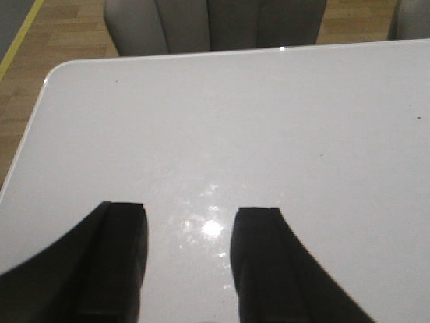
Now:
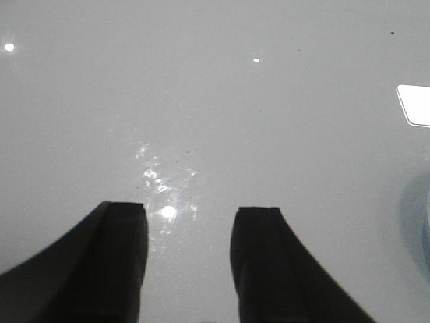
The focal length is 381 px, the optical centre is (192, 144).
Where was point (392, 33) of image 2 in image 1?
[420, 116]
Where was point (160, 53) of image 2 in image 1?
[184, 176]
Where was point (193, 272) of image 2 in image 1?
out of view
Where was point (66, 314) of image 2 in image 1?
on the gripper
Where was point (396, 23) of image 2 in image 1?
[423, 103]
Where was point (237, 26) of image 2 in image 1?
[257, 130]
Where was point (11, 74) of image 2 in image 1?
[49, 222]
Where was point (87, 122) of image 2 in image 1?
hidden
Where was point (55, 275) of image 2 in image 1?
on the gripper
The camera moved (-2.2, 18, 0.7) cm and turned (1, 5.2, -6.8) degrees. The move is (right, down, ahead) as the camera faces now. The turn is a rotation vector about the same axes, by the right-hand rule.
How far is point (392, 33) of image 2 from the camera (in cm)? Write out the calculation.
Match in image 1: (420, 116)
Lens distortion: small
Corrected for the turn = (420, 116) rotated by (-1, -5.2, 6.8) degrees = (377, 148)
Disparity in y = 148 - 33 = 115 px
Pixels from centre = 148 - 144 = 4 px
Depth = (focal length · move down - pixels from centre · move ahead) / disparity = (381 · 18 - 4 · 0.7) / 115 = (6858 - 2.8) / 115 = 6855.2 / 115 = 59.6 cm
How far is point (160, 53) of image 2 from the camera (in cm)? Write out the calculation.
Match in image 1: (184, 176)
Lens distortion: small
Corrected for the turn = (184, 176) rotated by (-1, -5.2, 6.8) degrees = (145, 180)
Disparity in y = 180 - 53 = 127 px
Pixels from centre = 180 - 144 = 36 px
Depth = (focal length · move down - pixels from centre · move ahead) / disparity = (381 · 18 - 36 · 0.7) / 127 = (6858 - 25.2) / 127 = 6832.8 / 127 = 53.8 cm
